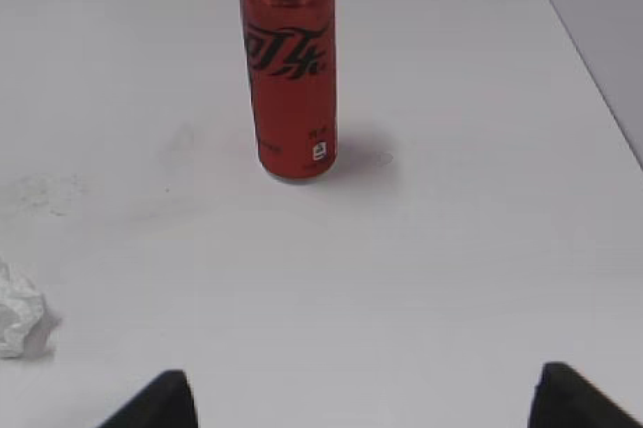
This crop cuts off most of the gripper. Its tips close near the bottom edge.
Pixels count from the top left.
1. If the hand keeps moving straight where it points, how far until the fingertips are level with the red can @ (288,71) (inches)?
12.8 inches.
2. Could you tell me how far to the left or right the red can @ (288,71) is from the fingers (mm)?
42 millimetres to the left.
